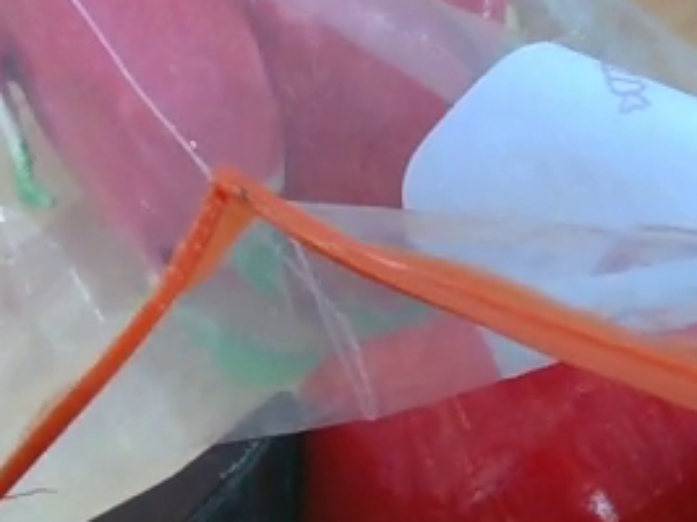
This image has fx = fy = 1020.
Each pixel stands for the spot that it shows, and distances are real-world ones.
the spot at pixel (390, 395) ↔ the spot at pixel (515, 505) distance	2.0 centimeters.
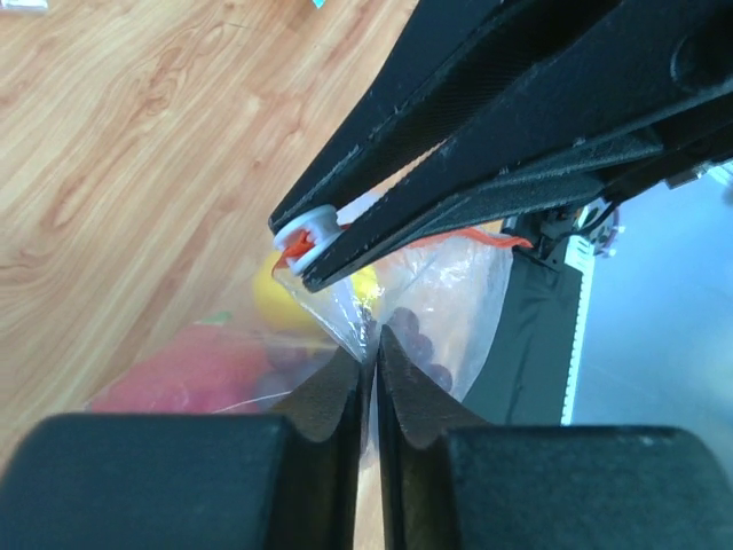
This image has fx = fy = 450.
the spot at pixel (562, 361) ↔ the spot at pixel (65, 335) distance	45.7 centimeters.
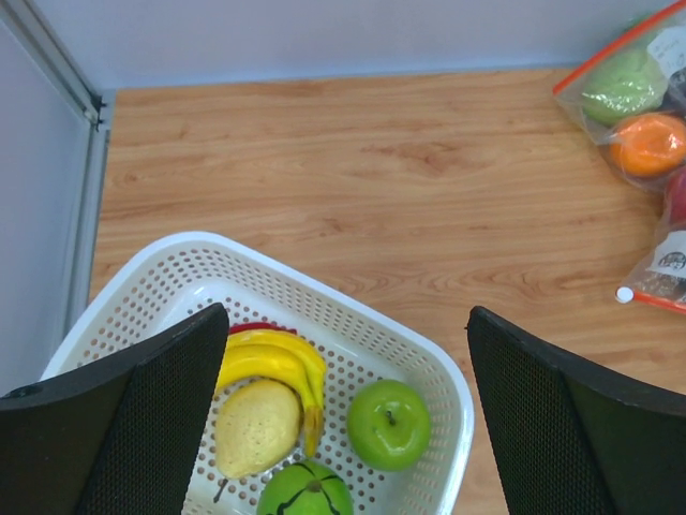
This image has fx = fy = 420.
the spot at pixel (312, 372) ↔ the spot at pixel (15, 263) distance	34.1 centimeters.
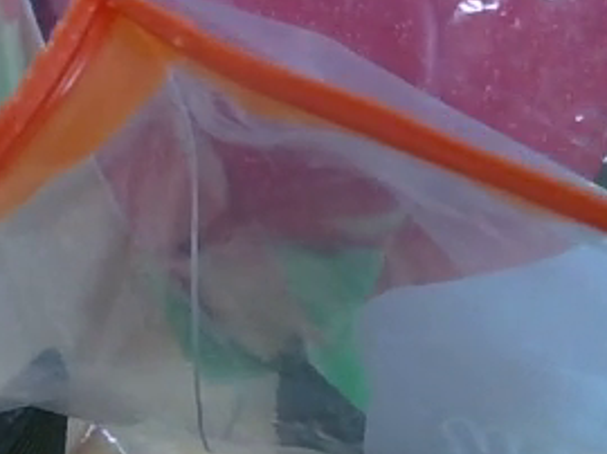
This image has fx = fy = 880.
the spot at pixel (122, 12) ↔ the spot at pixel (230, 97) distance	2.7 centimeters.
